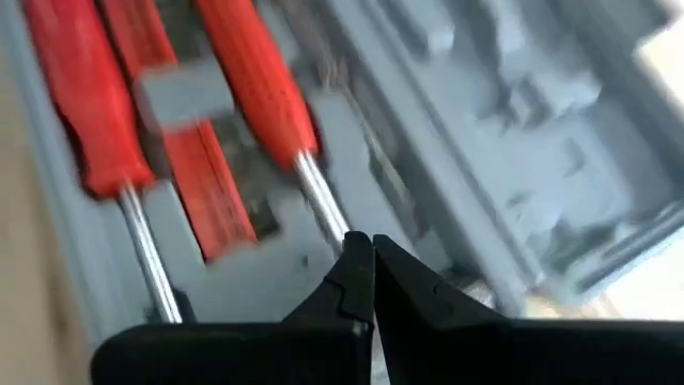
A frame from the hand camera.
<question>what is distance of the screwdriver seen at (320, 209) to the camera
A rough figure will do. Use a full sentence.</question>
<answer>The camera is separated from the screwdriver seen at (320, 209) by 12 centimeters.</answer>
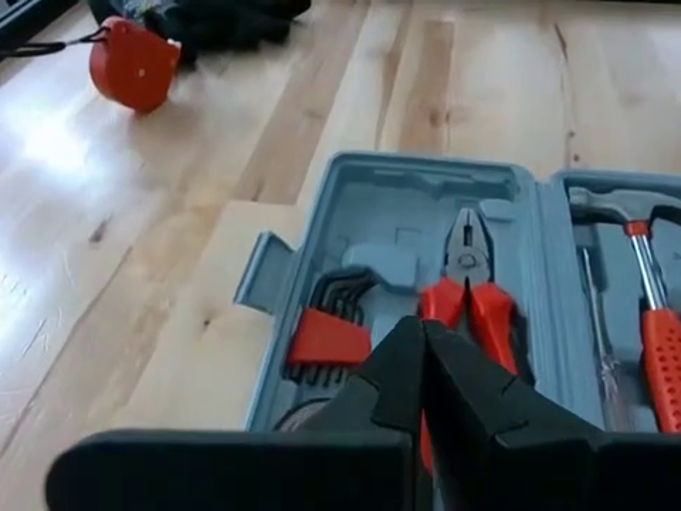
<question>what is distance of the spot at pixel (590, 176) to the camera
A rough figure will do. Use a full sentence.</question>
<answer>The camera is separated from the spot at pixel (590, 176) by 25 centimeters.</answer>
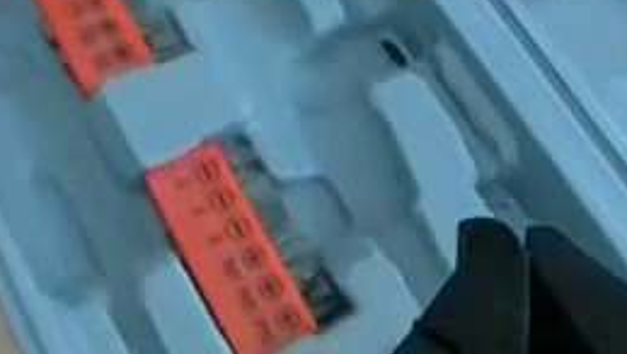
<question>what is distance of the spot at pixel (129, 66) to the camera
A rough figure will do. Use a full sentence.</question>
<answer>The camera is separated from the spot at pixel (129, 66) by 19 centimeters.</answer>
